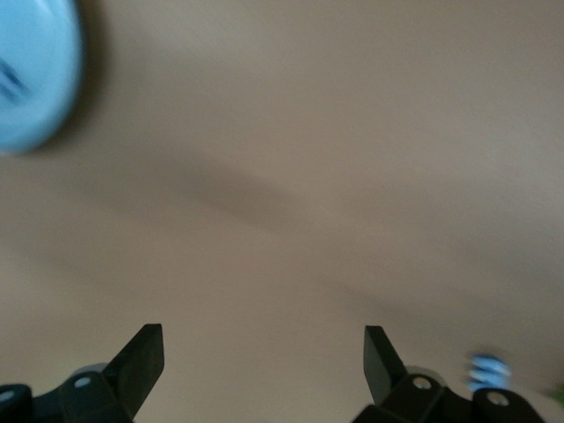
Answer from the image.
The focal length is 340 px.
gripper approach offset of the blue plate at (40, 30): 130 mm
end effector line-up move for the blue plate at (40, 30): 189 mm left; 202 mm up
